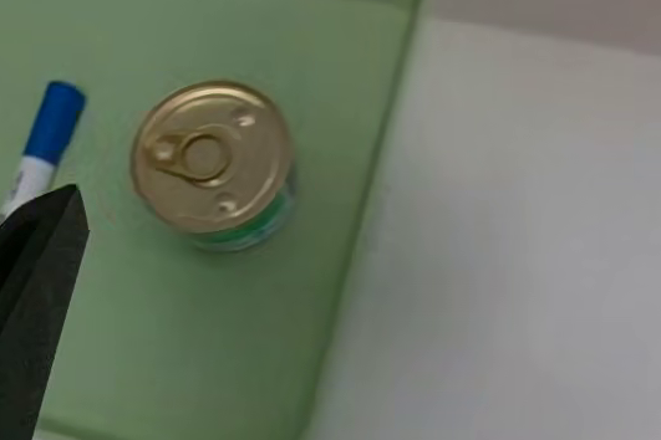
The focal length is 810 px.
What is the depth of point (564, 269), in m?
0.333
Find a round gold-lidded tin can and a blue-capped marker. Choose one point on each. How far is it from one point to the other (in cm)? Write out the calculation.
Round gold-lidded tin can: at (212, 144), depth: about 32.8 cm
Blue-capped marker: at (62, 98), depth: about 36.5 cm
Offset across the image: about 7.7 cm
Depth offset = 36.5 - 32.8 = 3.7 cm
Total distance = sqrt(offset across the image^2 + depth offset^2) = sqrt(7.7^2 + 3.7^2) = 8.5 cm
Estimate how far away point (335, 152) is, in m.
0.359
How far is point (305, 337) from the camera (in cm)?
33.8
